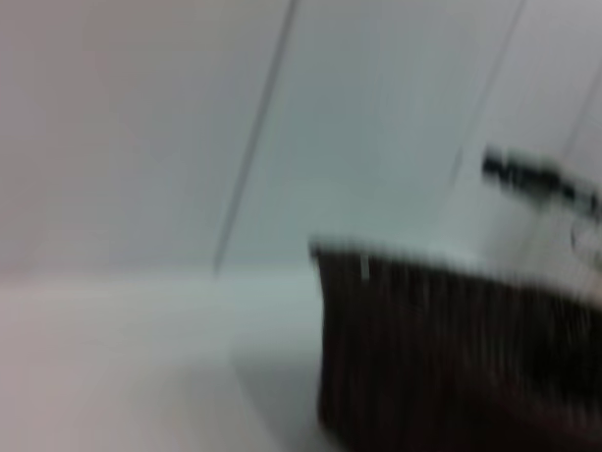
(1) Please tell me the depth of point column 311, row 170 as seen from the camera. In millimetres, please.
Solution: 589 mm
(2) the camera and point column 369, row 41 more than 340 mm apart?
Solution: yes
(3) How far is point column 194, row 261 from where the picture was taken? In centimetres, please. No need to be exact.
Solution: 55 cm
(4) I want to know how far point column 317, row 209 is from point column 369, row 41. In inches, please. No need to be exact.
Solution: 7 in
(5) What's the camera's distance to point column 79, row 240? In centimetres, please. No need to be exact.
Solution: 47 cm
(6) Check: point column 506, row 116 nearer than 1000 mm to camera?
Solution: yes
